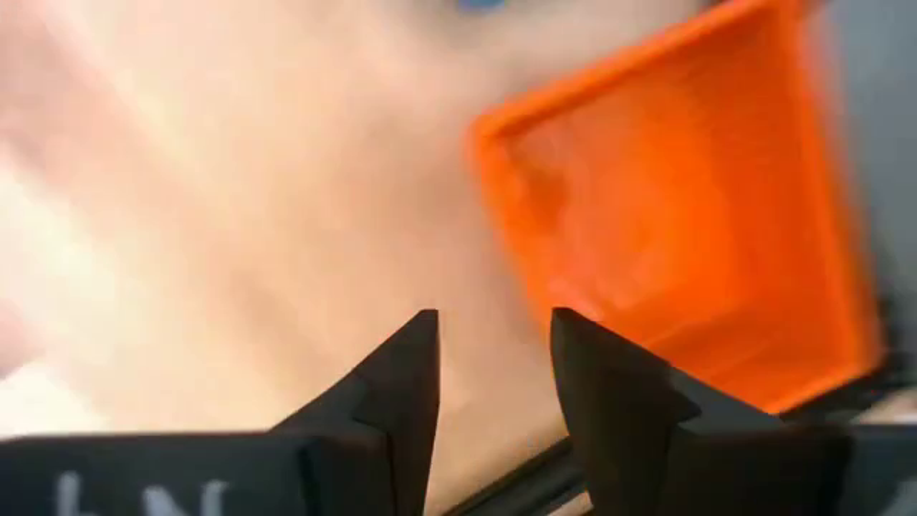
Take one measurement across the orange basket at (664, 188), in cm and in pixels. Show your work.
True size: about 14.2 cm
Edge pixels: (518, 266), (838, 185)
Apparent size = sqrt((838 - 518)^2 + (266 - 185)^2) = 330 px
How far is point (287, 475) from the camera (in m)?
0.034
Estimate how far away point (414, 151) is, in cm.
20.4
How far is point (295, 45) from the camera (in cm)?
18.6
